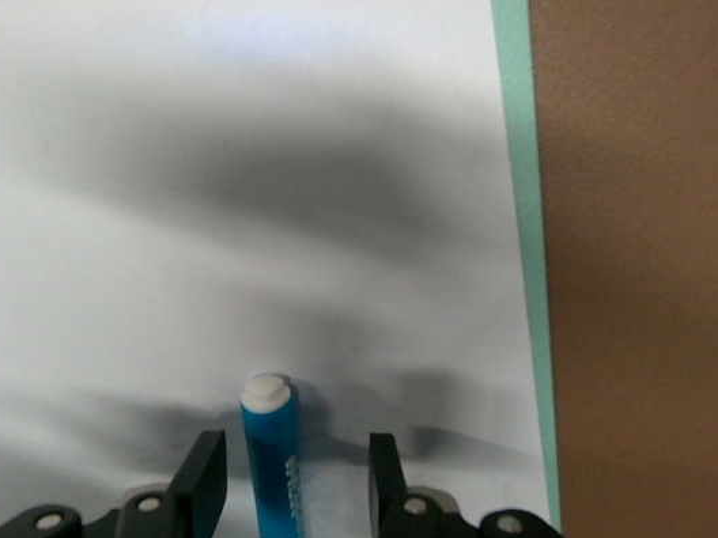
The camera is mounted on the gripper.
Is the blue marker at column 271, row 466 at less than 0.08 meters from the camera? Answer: No
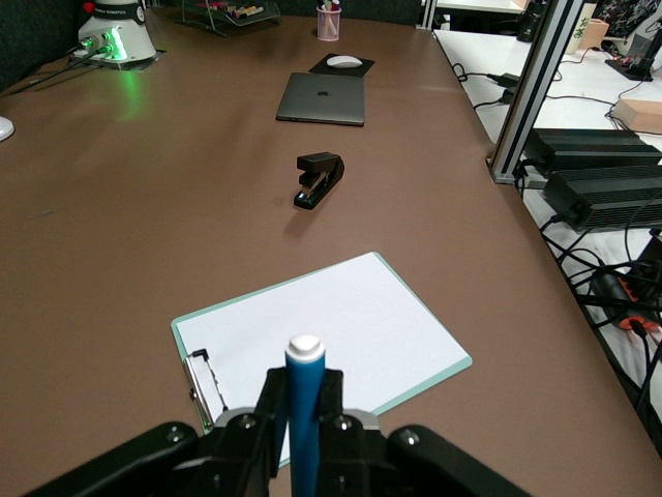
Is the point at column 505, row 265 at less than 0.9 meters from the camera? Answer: Yes
